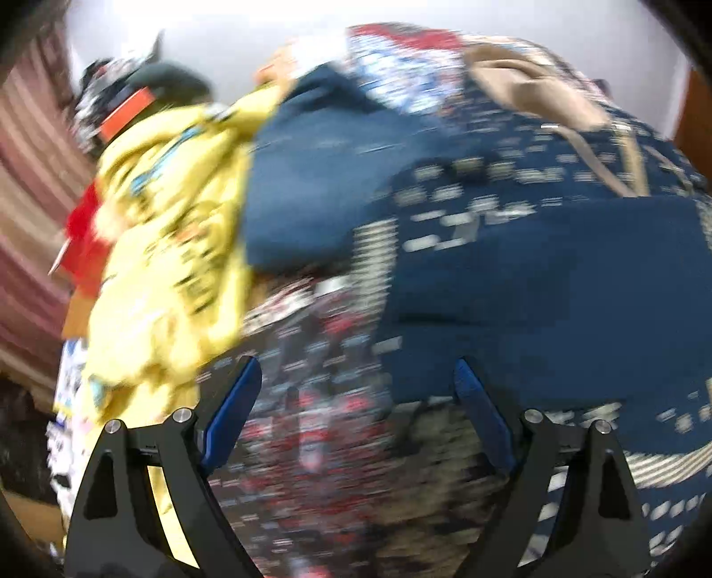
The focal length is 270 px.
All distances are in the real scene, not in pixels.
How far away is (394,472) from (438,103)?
1.399ft

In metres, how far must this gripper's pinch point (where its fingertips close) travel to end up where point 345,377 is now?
0.026

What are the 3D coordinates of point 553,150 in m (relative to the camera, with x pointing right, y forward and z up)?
(0.157, 0.156, 0.109)

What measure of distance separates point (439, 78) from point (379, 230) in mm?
376

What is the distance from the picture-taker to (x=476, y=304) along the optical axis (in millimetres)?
126

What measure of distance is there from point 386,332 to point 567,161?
190 millimetres

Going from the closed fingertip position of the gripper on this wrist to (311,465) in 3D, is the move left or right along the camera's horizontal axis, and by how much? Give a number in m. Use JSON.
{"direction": "left", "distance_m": 0.024}

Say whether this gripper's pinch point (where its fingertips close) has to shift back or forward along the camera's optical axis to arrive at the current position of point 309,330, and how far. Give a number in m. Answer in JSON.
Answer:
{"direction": "forward", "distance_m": 0.041}

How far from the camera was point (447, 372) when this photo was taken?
0.118 metres

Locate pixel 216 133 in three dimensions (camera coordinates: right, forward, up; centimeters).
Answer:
(-15.2, 23.5, 16.7)

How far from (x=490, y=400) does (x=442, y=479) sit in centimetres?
5.8

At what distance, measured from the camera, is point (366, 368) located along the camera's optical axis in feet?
0.482

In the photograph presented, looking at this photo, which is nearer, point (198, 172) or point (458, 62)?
point (198, 172)

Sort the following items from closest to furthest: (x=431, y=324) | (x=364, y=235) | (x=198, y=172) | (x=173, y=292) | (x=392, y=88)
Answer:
(x=431, y=324), (x=364, y=235), (x=173, y=292), (x=198, y=172), (x=392, y=88)

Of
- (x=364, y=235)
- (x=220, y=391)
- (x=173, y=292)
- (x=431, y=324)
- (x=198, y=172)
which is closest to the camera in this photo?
(x=220, y=391)

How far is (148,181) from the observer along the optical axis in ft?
0.701

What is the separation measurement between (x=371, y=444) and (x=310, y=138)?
0.886ft

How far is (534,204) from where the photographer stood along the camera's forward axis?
13.5cm

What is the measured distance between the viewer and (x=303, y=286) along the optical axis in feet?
0.704

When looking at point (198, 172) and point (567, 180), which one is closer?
point (567, 180)

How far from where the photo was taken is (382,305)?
0.143m

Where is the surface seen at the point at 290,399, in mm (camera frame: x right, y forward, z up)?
(-39, 148, -67)

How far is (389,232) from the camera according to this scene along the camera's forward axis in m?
0.154

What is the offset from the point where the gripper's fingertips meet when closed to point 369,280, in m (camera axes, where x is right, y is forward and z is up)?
(0.007, 0.021, 0.038)

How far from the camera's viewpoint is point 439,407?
11.3cm

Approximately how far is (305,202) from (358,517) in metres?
0.214

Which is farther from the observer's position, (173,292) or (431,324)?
(173,292)
